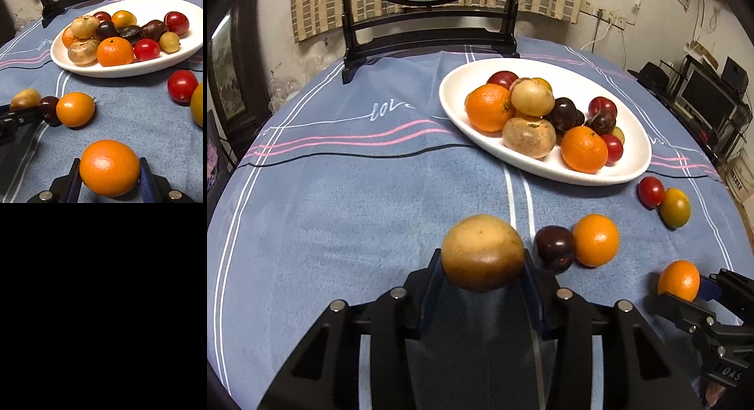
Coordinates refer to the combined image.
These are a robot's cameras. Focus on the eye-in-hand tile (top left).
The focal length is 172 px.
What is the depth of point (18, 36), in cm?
45.7
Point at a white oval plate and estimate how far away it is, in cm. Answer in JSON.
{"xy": [127, 72], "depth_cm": 17.0}
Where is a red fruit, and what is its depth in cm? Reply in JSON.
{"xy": [182, 86], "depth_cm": 14.3}
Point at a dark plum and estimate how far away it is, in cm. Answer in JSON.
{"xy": [49, 108], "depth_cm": 17.3}
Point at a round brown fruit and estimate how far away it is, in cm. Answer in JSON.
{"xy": [25, 99], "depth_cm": 18.6}
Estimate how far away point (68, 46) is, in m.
0.244
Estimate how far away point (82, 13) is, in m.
0.407
